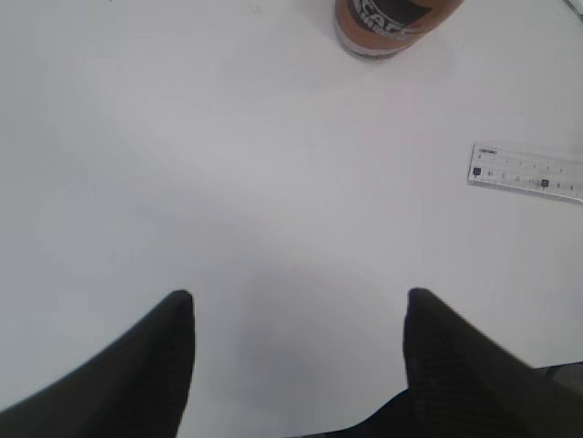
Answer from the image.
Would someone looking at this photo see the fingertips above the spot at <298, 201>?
No.
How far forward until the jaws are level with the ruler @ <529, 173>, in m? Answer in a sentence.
In the gripper's forward direction, the gap from the tips to the ruler @ <529, 173> measures 0.208 m.
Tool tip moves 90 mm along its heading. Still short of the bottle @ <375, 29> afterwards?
yes
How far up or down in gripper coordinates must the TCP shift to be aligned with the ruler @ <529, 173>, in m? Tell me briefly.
You'd move 0.023 m down.
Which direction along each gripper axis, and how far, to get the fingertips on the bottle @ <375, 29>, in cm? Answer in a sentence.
It's 4.2 cm to the right, 7.3 cm up and 16.3 cm forward in the gripper's frame.
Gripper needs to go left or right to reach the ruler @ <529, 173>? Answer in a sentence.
With the gripper as reference, the ruler @ <529, 173> sits to the right.
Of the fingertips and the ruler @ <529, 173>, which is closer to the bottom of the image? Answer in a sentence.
The fingertips are nearer the bottom of the image than the ruler @ <529, 173>.
